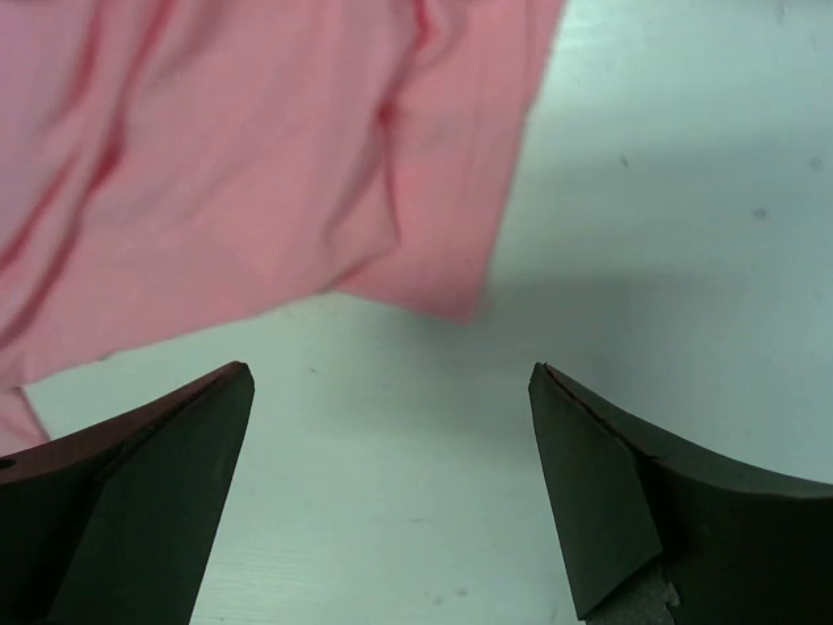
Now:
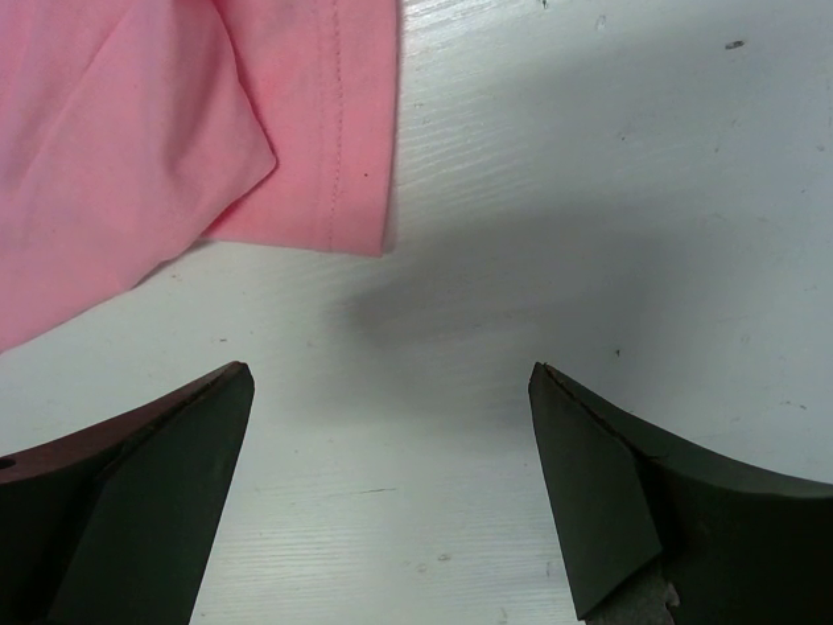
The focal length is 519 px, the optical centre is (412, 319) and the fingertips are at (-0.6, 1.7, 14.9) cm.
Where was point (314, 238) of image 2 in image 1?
[413, 302]
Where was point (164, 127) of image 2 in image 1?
[332, 207]
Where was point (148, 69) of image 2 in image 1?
[328, 165]
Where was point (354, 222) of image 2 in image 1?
[449, 294]
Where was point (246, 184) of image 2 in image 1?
[370, 254]
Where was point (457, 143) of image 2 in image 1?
[544, 237]
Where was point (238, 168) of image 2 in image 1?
[368, 242]
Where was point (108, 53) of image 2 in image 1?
[293, 145]
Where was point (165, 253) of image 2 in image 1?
[296, 296]
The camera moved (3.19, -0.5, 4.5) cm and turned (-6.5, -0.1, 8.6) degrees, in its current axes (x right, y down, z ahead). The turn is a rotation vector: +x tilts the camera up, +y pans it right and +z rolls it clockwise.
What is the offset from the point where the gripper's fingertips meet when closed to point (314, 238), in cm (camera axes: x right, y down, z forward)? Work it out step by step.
In image 1: (413, 302)
Lens distortion: small
Corrected for the turn = (413, 302) rotated by (6.5, 0.1, -8.6) degrees = (407, 243)
Parallax in x = 407 - 314 = 93 px
Pixels from centre = 407 - 412 = -5 px
Depth = (focal length * move right - pixels from centre * move ahead) / parallax = (519 * 3.19 - (-5) * 4.5) / 93 = (1655.61 - (-22.5)) / 93 = 1678.11 / 93 = 18.0 cm
Right of the camera = (x - centre x) * depth / focal length = (314 - 412) * 18.0 / 519 = -3.4 cm
Down from the camera = (y - centre y) * depth / focal length = (238 - 319) * 18.0 / 519 = -2.8 cm
From the fingertips = (right, down, depth) - fingertips = (-3.4, -2.8, 18.0) - (-0.6, 1.7, 14.9) = (-2.8, -4.5, 3.1) cm
Would the fingertips close on that exact spot? no
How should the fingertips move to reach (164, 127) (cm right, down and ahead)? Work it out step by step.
In image 1: (332, 207)
Lens distortion: small
Corrected for the turn = (332, 207) rotated by (6.5, 0.1, -8.6) degrees = (310, 158)
Parallax in x = 310 - 164 = 146 px
Pixels from centre = 310 - 412 = -102 px
Depth = (focal length * move right - pixels from centre * move ahead) / parallax = (519 * 3.19 - (-102) * 4.5) / 146 = (1655.61 - (-459)) / 146 = 2114.61 / 146 = 14.5 cm
Right of the camera = (x - centre x) * depth / focal length = (164 - 412) * 14.5 / 519 = -6.9 cm
Down from the camera = (y - centre y) * depth / focal length = (127 - 319) * 14.5 / 519 = -5.4 cm
From the fingertips = (right, down, depth) - fingertips = (-6.9, -5.4, 14.5) - (-0.6, 1.7, 14.9) = (-6.3, -7.1, -0.4) cm
Would the fingertips close on that exact spot? no
